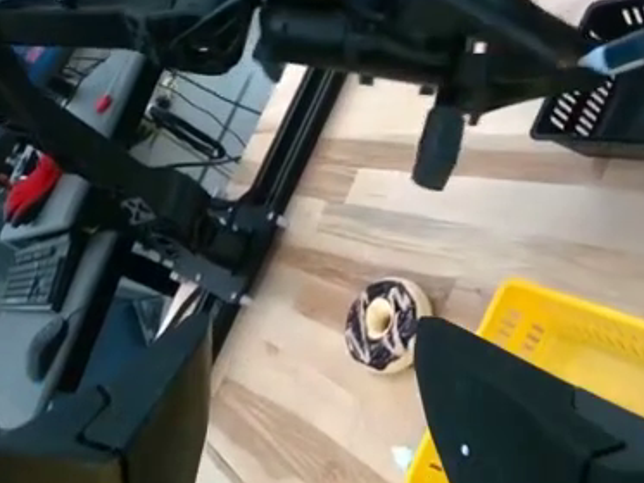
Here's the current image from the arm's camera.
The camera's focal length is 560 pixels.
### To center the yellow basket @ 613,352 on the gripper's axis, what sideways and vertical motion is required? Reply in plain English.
To line the gripper up with the yellow basket @ 613,352 in its own frame, it should move 20.5 centimetres right and 12.9 centimetres down.

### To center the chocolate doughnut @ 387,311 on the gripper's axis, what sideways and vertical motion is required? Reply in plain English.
The alignment correction needed for the chocolate doughnut @ 387,311 in the end effector's frame is 9.3 centimetres right and 16.5 centimetres down.

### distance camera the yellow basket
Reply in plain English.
Looking through the camera, the yellow basket is about 34.3 centimetres away.

